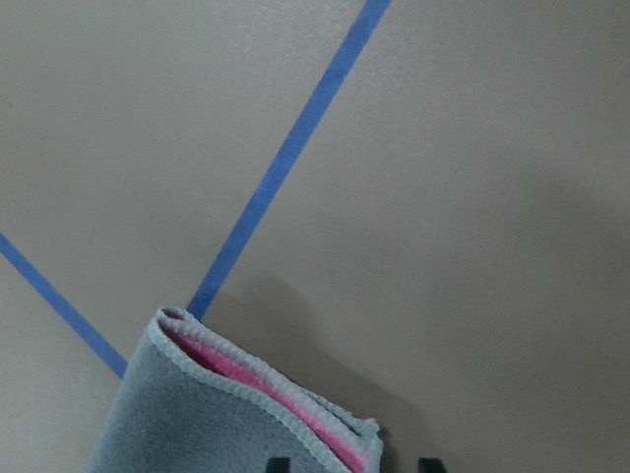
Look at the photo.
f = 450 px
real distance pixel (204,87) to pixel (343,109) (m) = 0.08
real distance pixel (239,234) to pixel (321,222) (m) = 0.04
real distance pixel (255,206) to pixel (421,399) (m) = 0.11
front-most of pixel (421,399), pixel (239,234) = pixel (421,399)
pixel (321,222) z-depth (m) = 0.20
